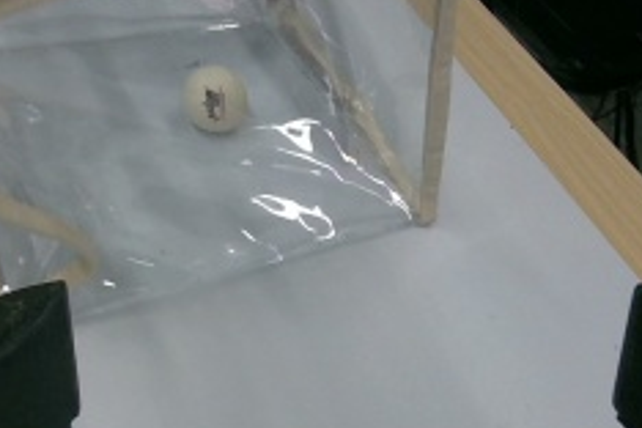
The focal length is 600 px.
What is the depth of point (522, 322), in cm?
32.9
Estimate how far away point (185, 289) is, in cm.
30.6
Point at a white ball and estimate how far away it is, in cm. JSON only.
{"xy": [212, 91], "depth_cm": 34.0}
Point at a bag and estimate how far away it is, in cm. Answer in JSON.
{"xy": [160, 105], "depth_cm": 37.5}
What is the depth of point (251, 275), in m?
0.32
